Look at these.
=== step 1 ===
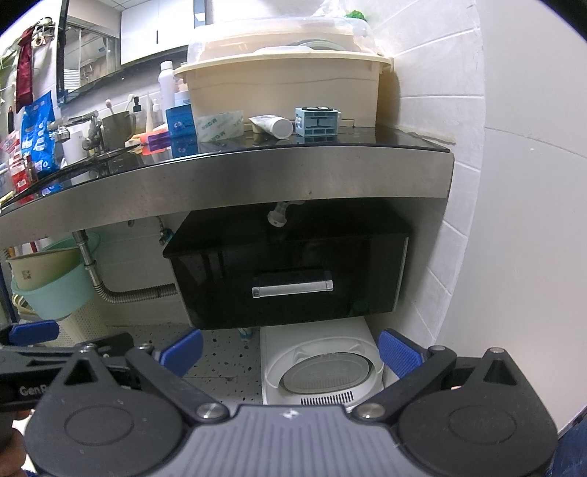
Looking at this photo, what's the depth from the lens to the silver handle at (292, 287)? 0.516 m
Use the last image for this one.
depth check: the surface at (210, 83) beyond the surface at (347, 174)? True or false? True
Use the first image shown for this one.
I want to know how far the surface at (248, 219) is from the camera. 0.583 m
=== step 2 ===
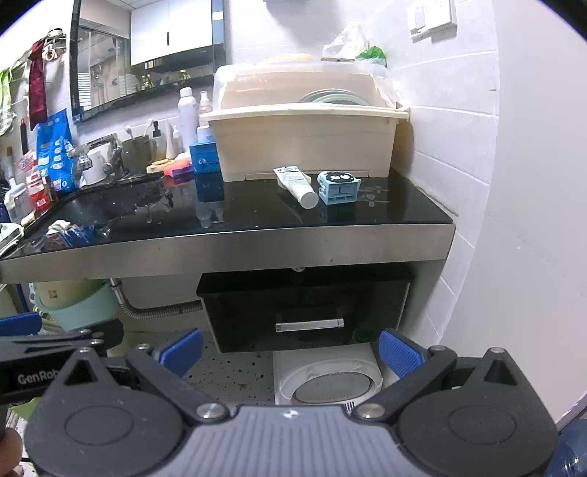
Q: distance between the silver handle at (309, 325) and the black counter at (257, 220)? 0.276 m
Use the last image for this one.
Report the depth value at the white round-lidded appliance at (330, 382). 0.835 m
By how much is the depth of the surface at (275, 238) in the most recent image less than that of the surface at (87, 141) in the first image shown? 0.157 m
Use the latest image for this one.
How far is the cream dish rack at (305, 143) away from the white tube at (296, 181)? 0.128 m
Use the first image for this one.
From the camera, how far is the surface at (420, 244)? 0.498 m
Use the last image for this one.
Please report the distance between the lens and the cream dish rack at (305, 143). 0.582 m
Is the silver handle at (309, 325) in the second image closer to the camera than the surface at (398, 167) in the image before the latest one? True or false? False
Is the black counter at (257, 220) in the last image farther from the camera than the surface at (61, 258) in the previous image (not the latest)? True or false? False
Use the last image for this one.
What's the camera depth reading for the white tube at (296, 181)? 0.524 m
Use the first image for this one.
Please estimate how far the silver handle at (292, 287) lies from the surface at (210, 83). 0.444 m
